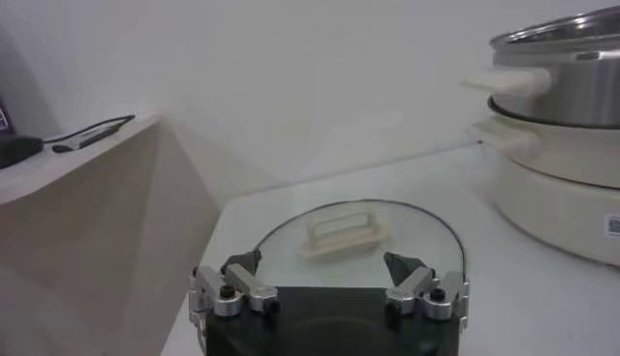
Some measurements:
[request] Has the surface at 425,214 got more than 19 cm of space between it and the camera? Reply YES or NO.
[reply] YES
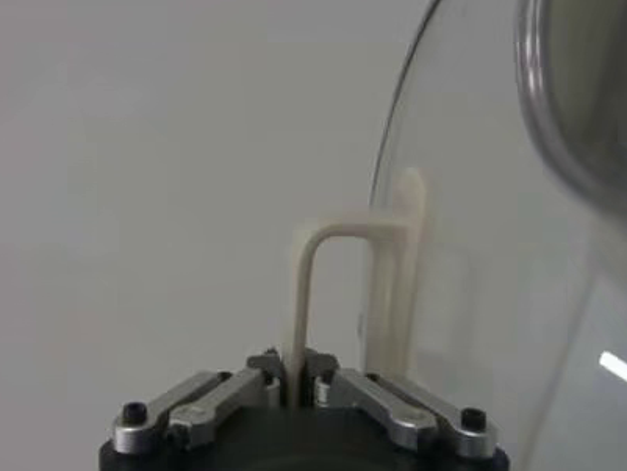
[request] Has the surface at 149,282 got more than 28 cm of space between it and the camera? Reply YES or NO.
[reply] YES
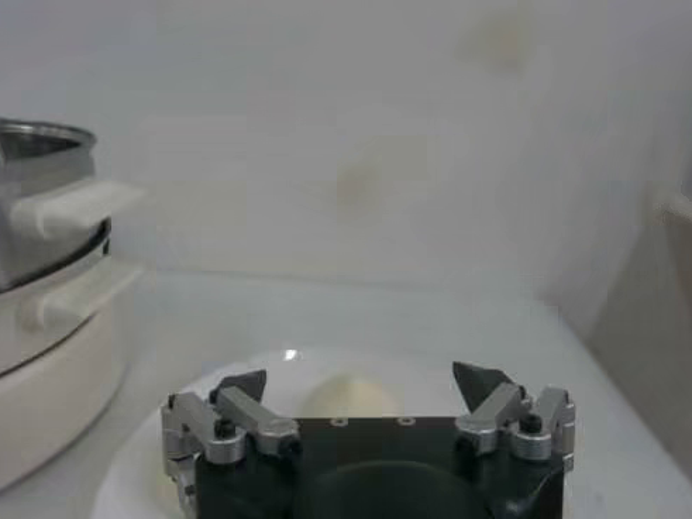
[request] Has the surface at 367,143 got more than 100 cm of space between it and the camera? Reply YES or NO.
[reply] NO
